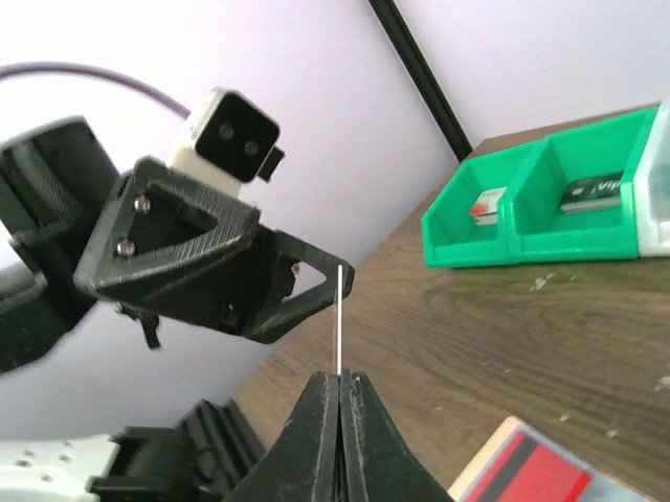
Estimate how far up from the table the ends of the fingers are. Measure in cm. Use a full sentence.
The tool tip's height over the table is 24.8 centimeters.
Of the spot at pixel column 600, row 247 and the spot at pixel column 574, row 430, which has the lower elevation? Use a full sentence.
The one that's lower is the spot at pixel column 574, row 430.
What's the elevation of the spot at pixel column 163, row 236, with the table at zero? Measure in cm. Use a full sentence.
The spot at pixel column 163, row 236 is 29.1 centimeters above the table.
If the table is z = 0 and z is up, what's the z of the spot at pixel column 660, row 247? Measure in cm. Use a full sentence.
Relative to the table, the height of the spot at pixel column 660, row 247 is 3.0 centimeters.
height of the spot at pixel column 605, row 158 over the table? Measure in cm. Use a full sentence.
The spot at pixel column 605, row 158 is 3.5 centimeters above the table.
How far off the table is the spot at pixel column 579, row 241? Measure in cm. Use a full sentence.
Relative to the table, the height of the spot at pixel column 579, row 241 is 3.9 centimeters.
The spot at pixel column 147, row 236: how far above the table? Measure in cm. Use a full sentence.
Measured up from the table, the spot at pixel column 147, row 236 is at 29.5 centimeters.
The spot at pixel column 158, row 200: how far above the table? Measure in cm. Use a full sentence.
The spot at pixel column 158, row 200 is 30.5 centimeters above the table.
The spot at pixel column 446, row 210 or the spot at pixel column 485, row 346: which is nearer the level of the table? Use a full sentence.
The one that's lower is the spot at pixel column 485, row 346.
